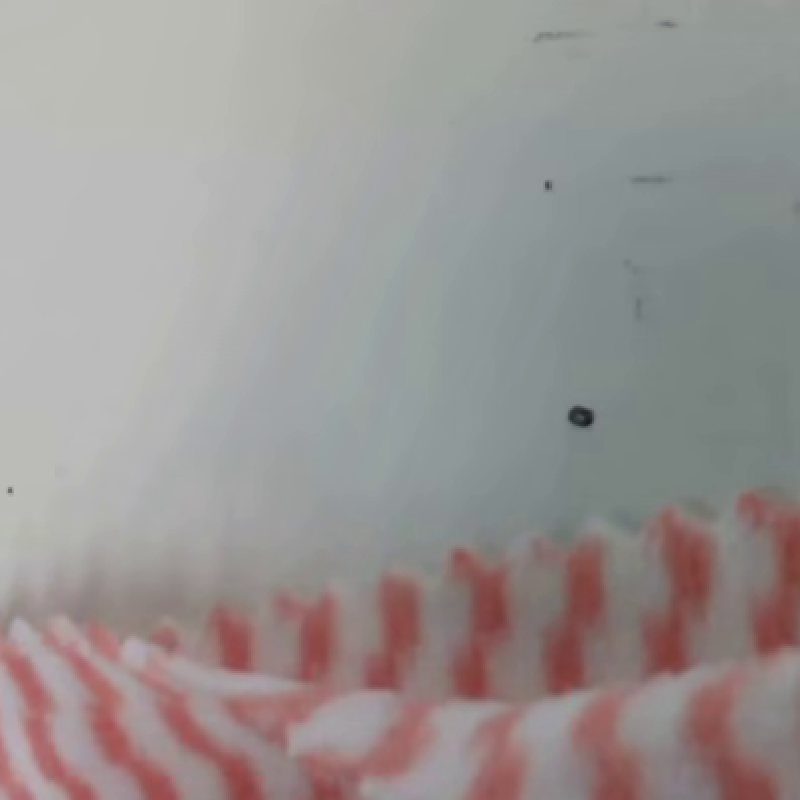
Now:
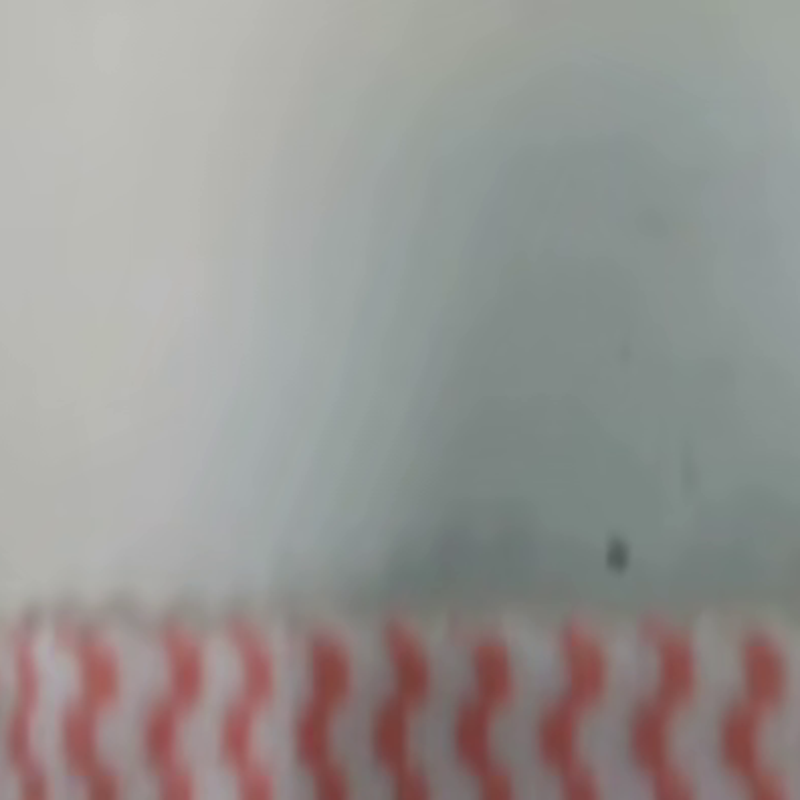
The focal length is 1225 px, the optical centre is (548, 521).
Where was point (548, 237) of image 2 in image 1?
[439, 89]
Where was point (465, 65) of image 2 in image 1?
out of view
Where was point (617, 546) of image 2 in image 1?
[574, 408]
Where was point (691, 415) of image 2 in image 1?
[628, 238]
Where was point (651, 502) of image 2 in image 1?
[602, 347]
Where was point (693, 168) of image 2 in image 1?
out of view
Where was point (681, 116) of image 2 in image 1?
out of view
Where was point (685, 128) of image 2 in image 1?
out of view
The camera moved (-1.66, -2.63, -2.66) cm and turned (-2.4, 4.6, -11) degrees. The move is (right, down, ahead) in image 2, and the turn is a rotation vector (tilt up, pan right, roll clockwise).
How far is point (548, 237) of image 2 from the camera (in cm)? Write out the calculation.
Same point in image 1: (439, 89)
Lens distortion: small
Without the rotation = (439, 89) rotated by (2.4, -4.6, 11) degrees = (429, 4)
Shift in y = 4 - 237 = -233 px
Pixels from centre = 4 - 521 = -517 px
Depth = (focal length * move down - pixels from centre * move ahead) / shift = (1225 * (-2.63) - (-517) * (-2.66)) / (-233) = (-3221.75 - 1375.22) / (-233) = -4596.97 / (-233) = 19.7 cm
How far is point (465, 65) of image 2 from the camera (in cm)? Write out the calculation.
Same point in image 1: out of view, so can't triangulate
Depth: about 21.2 cm
